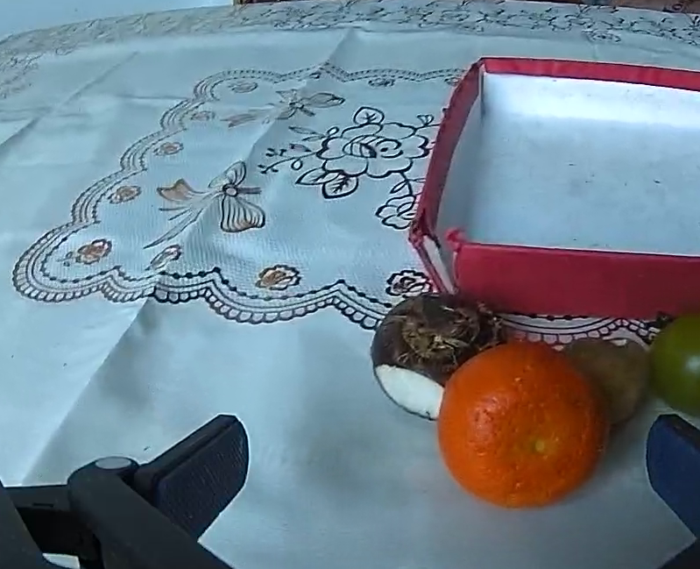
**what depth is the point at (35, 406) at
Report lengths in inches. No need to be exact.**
Estimated at 8in.

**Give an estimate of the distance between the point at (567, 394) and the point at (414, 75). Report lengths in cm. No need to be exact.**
Estimated: 34cm.

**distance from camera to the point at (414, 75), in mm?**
It's roughly 444mm from the lens.

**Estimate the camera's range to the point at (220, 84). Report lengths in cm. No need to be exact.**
Roughly 46cm from the viewpoint.

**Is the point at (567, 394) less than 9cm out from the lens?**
no

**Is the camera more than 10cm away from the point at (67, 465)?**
yes

